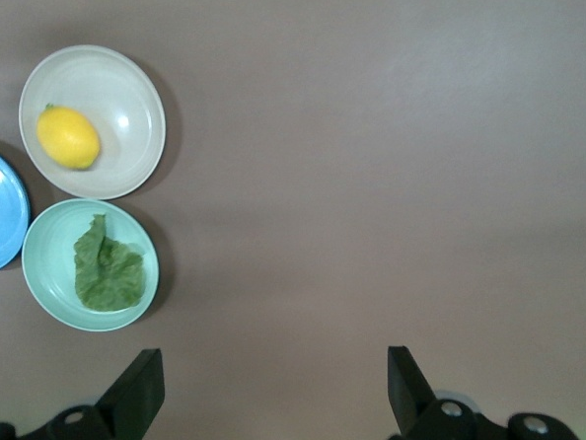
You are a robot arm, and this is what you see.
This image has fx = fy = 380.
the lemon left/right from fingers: Left 280 millimetres.
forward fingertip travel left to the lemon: 331 millimetres.
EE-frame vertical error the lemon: Up 118 millimetres.
